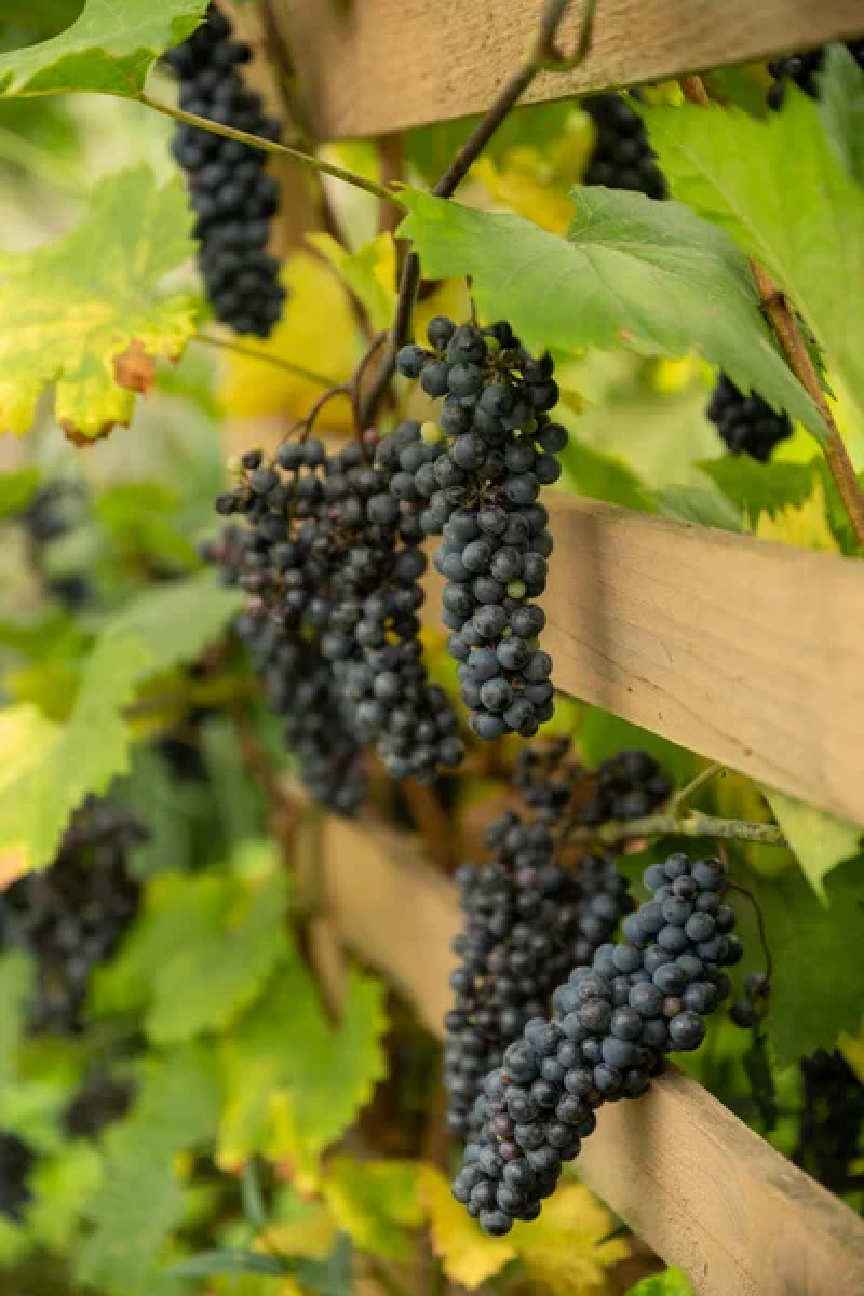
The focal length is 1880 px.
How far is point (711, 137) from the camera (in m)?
0.661
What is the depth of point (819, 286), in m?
0.641
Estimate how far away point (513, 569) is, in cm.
68.7
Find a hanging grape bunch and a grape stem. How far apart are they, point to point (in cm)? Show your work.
Hanging grape bunch: at (487, 510), depth: about 69.4 cm
Grape stem: at (273, 150), depth: about 73.8 cm
Difference in the image plane: about 16.7 cm
Depth difference = 73.8 - 69.4 = 4.4 cm
Straight-line distance = sqrt(difference in the image plane^2 + depth difference^2) = sqrt(16.7^2 + 4.4^2) = 17.3 cm
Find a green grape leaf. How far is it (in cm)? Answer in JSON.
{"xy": [612, 284], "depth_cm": 66.0}
